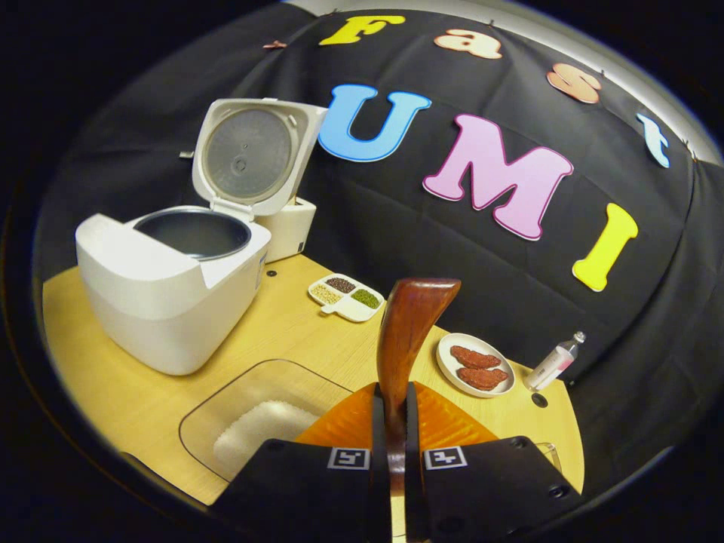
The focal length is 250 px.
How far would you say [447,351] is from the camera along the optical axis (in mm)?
472

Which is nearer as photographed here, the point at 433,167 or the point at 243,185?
the point at 243,185

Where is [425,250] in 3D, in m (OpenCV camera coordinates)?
(0.177, -0.066, 0.656)

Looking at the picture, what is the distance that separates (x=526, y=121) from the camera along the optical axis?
0.437 meters

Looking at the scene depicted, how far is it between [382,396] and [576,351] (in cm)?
53.1

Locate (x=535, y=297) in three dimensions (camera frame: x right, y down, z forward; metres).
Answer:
(0.502, 0.085, 0.568)

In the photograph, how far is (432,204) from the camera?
614 mm

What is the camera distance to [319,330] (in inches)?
17.12

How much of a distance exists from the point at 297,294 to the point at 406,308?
1.489ft

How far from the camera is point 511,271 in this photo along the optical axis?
0.580 meters

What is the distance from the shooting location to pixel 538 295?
0.562 metres

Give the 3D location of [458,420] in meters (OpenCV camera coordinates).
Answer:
(0.041, 0.076, 0.082)

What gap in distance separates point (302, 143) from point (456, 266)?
1.719ft

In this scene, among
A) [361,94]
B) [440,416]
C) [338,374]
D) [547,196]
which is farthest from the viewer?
[361,94]

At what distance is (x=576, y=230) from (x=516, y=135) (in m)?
0.354

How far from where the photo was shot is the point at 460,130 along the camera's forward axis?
0.522 meters

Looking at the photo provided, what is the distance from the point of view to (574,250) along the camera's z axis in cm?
48.9

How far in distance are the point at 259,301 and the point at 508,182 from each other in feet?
2.251

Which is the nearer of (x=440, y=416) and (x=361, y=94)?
(x=440, y=416)

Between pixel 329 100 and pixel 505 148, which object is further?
pixel 329 100

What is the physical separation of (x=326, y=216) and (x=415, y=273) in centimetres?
33.4

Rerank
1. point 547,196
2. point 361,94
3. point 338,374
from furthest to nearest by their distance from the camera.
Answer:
point 361,94, point 547,196, point 338,374

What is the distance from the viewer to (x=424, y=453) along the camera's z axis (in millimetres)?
58
